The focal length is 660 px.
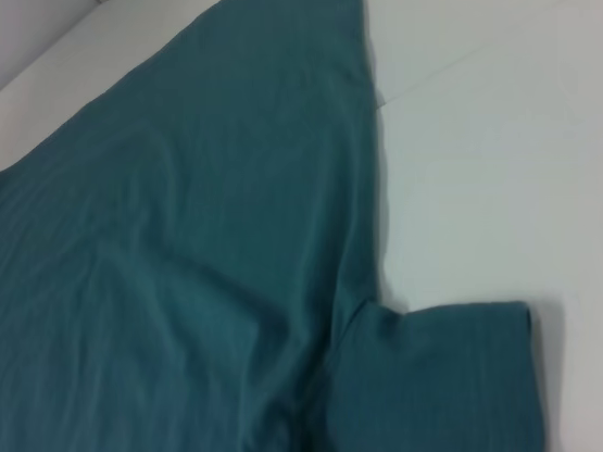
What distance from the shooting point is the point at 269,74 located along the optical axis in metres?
0.497

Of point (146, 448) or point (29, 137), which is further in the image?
point (29, 137)

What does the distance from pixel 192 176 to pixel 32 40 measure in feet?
2.261

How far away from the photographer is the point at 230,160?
46.1 centimetres

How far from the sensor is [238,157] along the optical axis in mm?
457

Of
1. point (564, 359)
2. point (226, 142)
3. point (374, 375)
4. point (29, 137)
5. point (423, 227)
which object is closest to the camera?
point (564, 359)

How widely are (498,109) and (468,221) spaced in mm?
65

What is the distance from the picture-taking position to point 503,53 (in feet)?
1.126

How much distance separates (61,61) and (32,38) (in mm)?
118

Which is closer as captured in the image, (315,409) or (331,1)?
(315,409)

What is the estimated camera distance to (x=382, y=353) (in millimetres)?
275

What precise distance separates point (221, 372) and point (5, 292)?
0.335m

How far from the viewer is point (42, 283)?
0.550 meters

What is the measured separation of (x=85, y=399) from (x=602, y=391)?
0.993 ft

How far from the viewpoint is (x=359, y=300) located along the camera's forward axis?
0.989ft

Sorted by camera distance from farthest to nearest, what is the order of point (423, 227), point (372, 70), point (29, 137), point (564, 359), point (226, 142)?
point (29, 137) > point (226, 142) > point (372, 70) > point (423, 227) > point (564, 359)

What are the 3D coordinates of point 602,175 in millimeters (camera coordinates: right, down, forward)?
(120, -20, 265)

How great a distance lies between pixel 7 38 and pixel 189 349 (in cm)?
85.4

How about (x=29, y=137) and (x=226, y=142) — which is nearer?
(x=226, y=142)

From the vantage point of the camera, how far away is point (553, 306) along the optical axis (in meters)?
0.247

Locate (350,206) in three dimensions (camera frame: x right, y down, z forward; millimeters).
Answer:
(26, -10, 346)

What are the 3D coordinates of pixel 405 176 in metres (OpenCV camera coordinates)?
(0.054, -0.025, 0.338)

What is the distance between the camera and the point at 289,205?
0.383 meters
